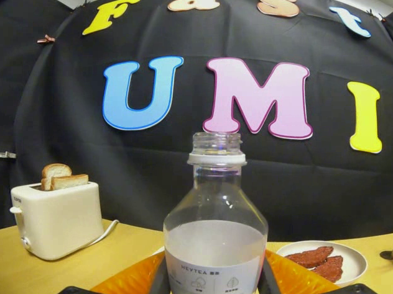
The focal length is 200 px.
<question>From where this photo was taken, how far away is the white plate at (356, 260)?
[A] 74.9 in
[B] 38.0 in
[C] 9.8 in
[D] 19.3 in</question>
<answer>C</answer>
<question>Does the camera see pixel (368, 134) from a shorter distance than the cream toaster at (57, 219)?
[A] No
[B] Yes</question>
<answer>A</answer>
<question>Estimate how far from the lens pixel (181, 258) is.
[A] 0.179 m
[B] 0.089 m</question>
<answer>B</answer>
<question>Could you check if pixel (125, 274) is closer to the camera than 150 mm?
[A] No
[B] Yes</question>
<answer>B</answer>
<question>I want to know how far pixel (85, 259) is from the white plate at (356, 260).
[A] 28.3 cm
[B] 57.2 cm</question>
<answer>B</answer>
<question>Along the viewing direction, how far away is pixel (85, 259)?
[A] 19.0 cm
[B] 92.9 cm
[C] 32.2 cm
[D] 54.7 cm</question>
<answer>C</answer>
